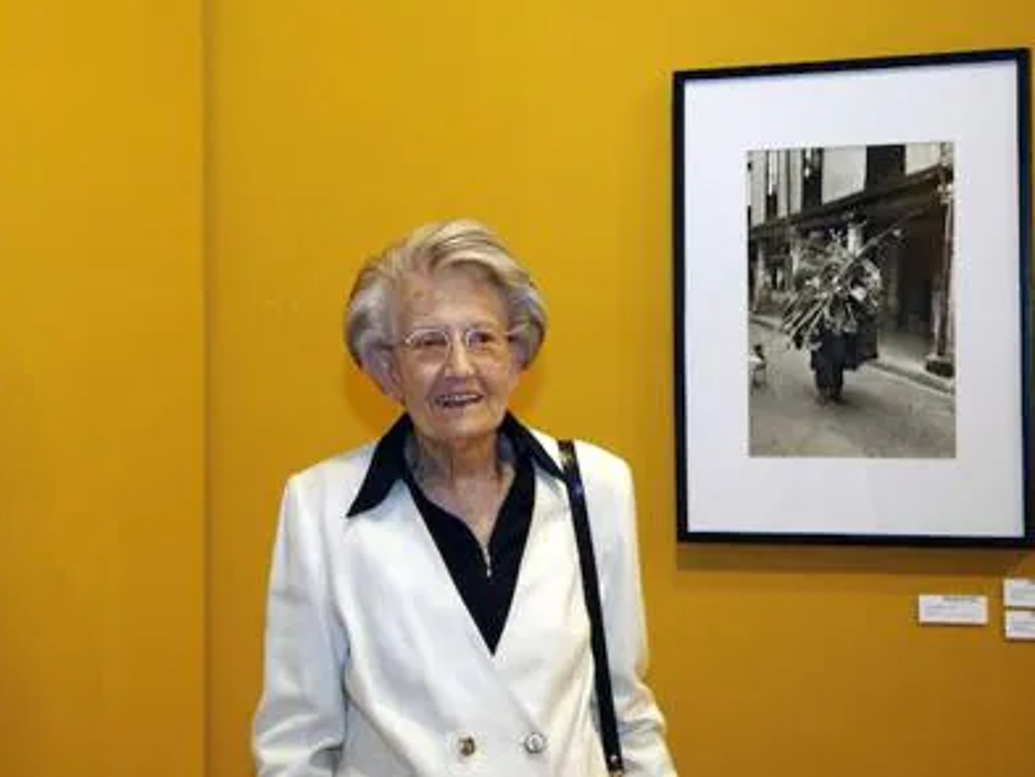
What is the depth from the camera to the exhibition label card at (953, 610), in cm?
334.8
